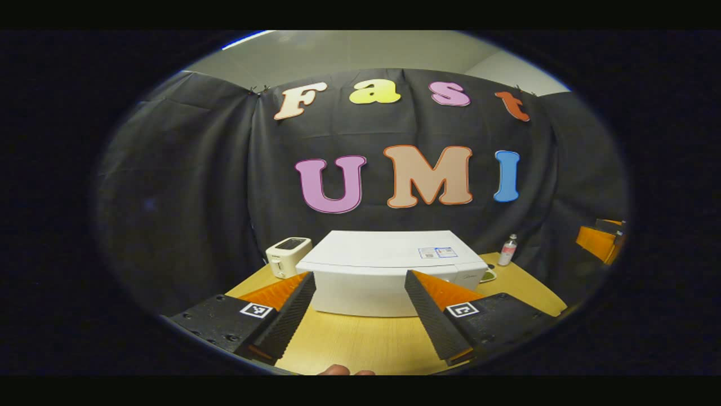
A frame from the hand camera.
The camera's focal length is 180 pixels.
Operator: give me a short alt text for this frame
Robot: Fisheye view of two black and orange gripper jaws in front of a white boxy object, with colorful letters on a dark curtain behind.
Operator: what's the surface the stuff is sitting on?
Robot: It's all on a light wood-colored tabletop.
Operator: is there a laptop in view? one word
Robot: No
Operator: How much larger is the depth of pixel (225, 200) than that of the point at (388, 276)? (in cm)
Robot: 29.0
